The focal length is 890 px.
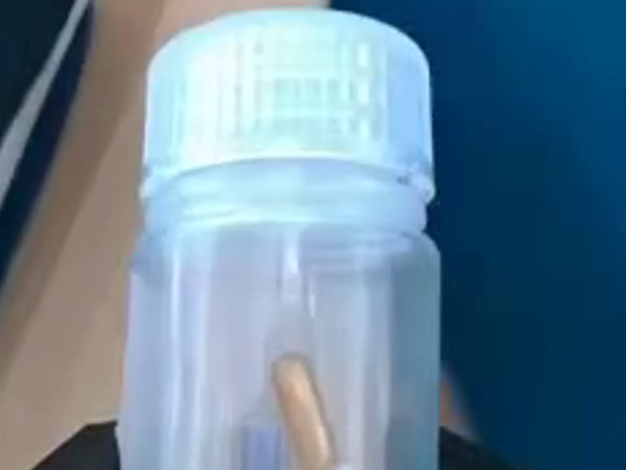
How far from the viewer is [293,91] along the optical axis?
89 mm

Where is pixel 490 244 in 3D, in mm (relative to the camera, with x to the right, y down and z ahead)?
(32, 2, 173)

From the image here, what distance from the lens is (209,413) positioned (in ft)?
0.267

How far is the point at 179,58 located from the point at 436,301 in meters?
0.036

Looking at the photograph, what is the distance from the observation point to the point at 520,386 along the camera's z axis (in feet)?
0.575

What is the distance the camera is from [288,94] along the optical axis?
0.089m

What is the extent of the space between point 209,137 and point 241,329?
0.062 ft

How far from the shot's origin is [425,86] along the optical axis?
0.100 m

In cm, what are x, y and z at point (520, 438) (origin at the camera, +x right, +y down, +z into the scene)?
(4.1, 4.1, 18.1)

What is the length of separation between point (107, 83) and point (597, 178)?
18.3cm

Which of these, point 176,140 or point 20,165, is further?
point 20,165

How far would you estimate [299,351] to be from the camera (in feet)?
0.275

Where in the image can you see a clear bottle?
(291, 334)

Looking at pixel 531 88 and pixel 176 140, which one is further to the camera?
pixel 531 88

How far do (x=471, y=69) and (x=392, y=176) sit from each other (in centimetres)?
8.8

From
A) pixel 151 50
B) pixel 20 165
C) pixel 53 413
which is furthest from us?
pixel 151 50

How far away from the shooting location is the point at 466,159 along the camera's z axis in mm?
175

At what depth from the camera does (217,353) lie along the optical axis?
0.270 feet
